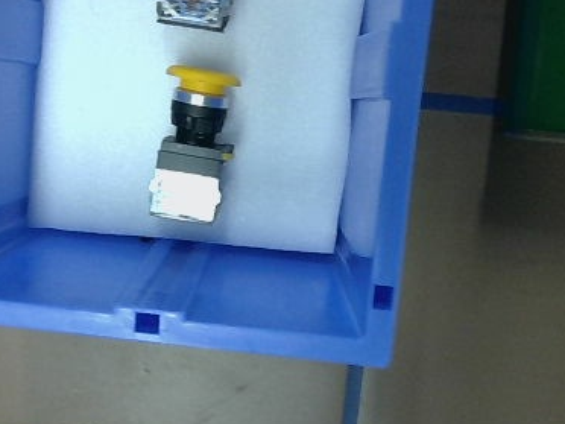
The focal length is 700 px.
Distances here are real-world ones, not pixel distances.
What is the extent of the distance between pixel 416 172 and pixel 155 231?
6.20 inches

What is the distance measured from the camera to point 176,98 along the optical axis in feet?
1.156

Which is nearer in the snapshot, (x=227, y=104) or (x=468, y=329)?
(x=227, y=104)

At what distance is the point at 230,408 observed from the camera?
446mm

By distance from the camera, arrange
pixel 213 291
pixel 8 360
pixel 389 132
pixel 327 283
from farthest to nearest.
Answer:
1. pixel 8 360
2. pixel 327 283
3. pixel 213 291
4. pixel 389 132

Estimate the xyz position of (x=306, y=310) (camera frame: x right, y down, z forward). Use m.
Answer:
(0.010, 0.044, 0.317)

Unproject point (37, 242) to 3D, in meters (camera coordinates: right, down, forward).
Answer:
(-0.129, 0.016, 0.368)

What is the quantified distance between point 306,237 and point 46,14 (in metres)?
0.185

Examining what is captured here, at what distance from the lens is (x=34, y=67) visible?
0.371 meters

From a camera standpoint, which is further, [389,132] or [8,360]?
[8,360]

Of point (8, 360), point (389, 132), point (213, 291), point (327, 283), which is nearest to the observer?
point (389, 132)

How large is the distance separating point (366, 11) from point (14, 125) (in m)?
0.190

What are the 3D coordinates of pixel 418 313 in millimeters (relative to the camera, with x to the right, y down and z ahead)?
(83, 63, 438)

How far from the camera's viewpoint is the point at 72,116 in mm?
380

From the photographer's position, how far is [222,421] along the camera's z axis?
44.8 cm

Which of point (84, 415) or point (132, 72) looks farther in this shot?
point (84, 415)

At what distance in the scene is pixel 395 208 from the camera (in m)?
0.283

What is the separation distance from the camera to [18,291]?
1.000 ft

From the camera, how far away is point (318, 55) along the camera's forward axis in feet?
1.233

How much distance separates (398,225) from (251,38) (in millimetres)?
148

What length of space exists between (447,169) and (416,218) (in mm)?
34

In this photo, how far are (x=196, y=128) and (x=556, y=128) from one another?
17.7 cm

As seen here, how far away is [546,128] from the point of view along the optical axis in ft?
1.138
